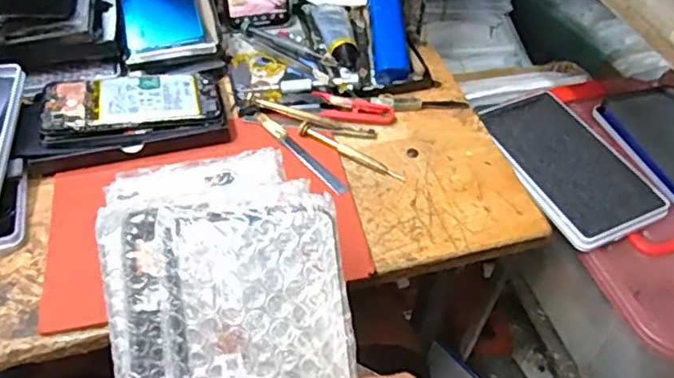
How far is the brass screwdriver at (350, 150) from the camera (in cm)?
57.5
